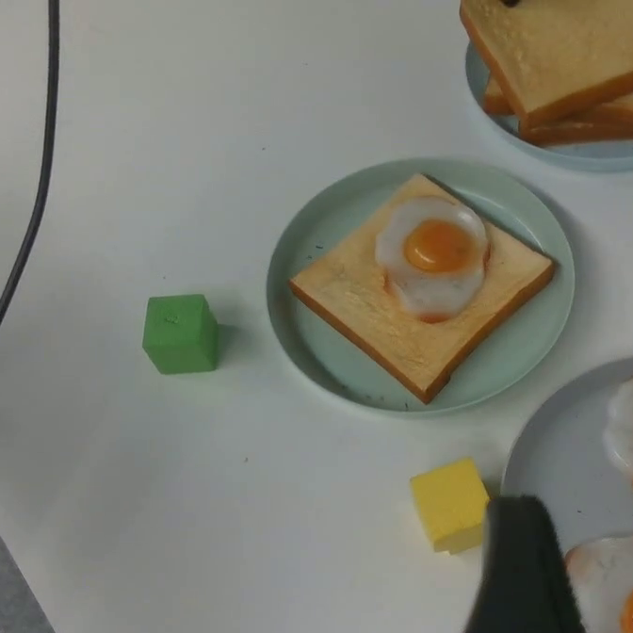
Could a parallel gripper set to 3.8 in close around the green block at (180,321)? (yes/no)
Yes
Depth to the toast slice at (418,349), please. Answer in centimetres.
49.5 cm
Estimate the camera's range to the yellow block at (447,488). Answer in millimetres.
434 mm
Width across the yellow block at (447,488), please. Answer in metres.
0.036 m
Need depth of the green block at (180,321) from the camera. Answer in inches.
19.9 in
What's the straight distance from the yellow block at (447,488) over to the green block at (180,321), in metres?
0.188 m
